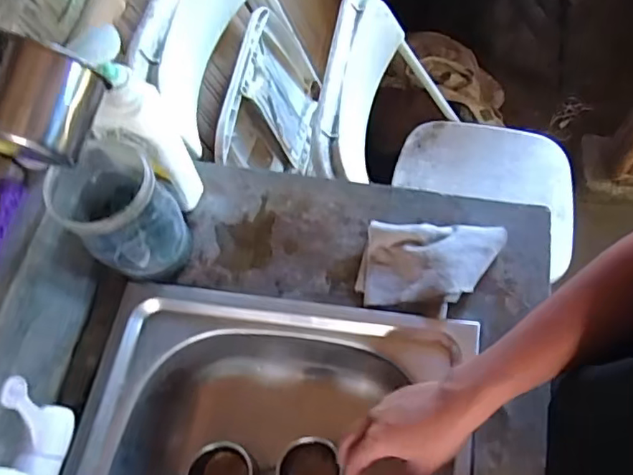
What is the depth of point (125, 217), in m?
0.533
